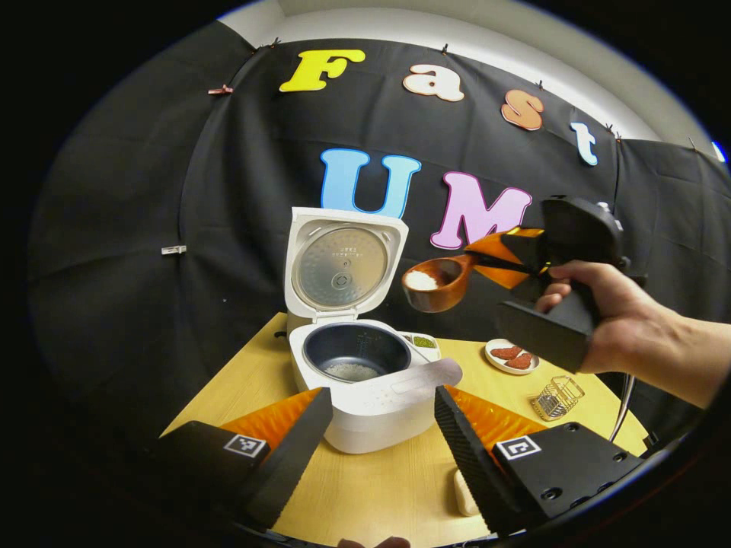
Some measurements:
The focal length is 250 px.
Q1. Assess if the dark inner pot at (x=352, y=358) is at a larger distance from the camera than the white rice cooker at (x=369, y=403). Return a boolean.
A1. true

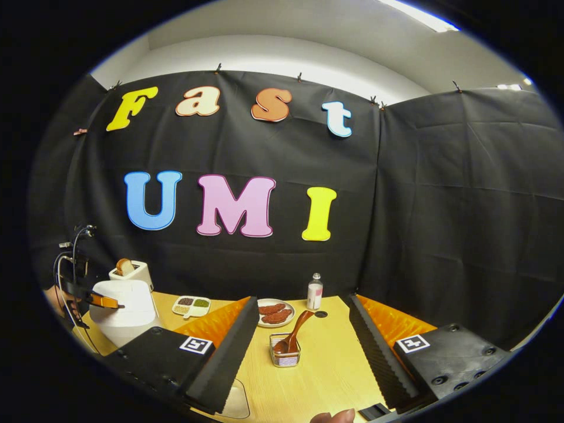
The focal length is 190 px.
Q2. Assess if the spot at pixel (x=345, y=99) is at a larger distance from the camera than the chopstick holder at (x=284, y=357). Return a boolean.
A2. true

